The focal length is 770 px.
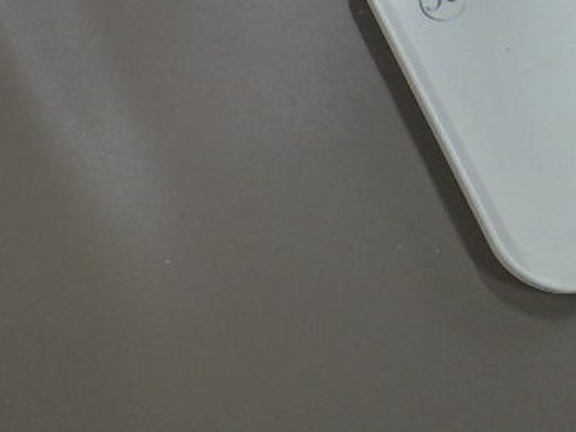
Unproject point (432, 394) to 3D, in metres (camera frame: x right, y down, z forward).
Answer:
(0.063, 0.079, 0.345)

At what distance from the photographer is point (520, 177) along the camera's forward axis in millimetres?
390

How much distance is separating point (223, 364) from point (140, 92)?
0.466 ft

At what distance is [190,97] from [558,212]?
187 mm

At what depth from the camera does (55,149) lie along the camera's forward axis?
0.366 meters

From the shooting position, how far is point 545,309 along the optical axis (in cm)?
36.8

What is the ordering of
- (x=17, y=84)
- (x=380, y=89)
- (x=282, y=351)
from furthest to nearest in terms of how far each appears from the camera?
(x=380, y=89) > (x=17, y=84) > (x=282, y=351)

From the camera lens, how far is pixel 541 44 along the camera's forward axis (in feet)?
1.386

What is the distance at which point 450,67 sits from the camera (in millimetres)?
410

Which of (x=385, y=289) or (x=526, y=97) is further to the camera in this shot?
(x=526, y=97)

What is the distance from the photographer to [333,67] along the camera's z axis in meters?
0.403

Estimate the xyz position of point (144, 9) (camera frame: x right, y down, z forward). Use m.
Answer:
(-0.075, -0.107, 0.402)

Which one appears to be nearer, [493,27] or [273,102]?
[273,102]

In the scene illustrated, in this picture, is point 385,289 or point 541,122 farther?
point 541,122

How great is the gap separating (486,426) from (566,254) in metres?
0.092

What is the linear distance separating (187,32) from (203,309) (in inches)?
5.80

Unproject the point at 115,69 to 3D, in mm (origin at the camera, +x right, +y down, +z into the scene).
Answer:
(-87, -74, 387)

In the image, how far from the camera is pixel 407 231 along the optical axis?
374 millimetres

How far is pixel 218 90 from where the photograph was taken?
39.0 centimetres

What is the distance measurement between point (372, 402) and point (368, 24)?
197 mm

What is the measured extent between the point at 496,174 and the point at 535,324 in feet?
0.246

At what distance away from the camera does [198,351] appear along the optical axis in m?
0.339

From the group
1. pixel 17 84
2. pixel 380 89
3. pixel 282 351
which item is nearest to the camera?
pixel 282 351
